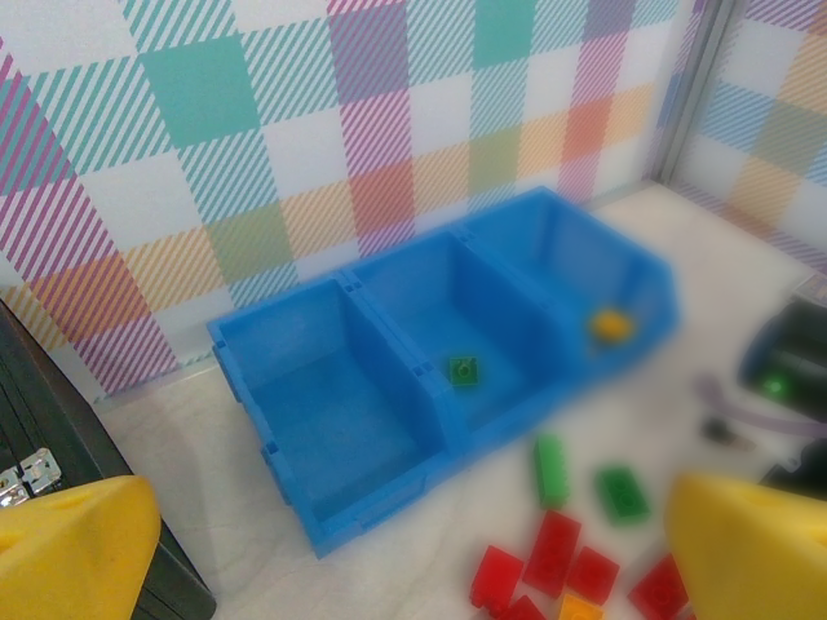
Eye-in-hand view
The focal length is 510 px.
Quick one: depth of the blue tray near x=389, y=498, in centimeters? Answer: 44.3
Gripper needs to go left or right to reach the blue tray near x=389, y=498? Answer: left
